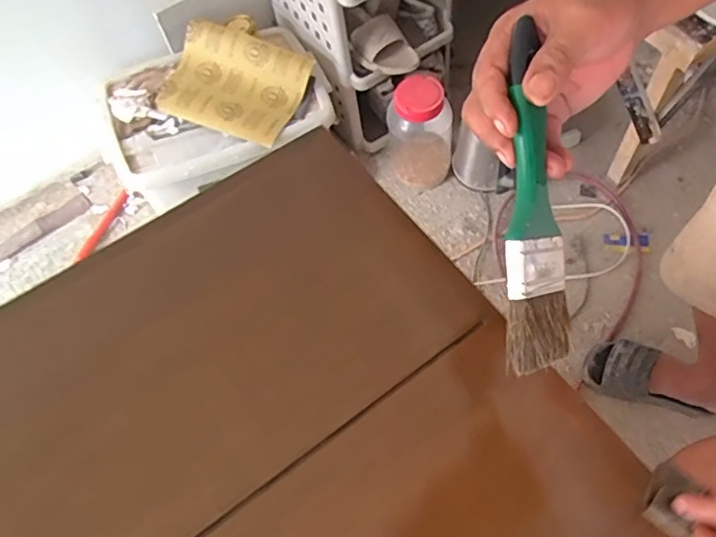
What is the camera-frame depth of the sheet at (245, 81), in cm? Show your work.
Edge pixels: (181, 53), (299, 107)
Actual size parallel to the image plane ≈ 27.7 cm
Size in pixels = √((299 - 181)² + (107 - 53)²) = 130 px
Focal length ≈ 550 px
Distance from the camera = focal length · actual size / size in pixels = 550 · 27.7 / 130 = 117.2 cm
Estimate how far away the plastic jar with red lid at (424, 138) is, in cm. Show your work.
Edge pixels: (419, 72), (419, 191)
Actual size parallel to the image plane ≈ 26.6 cm
Size in pixels = 191 - 72 = 119 px
Distance from the camera = focal length · actual size / size in pixels = 550 · 26.6 / 119 = 122.9 cm
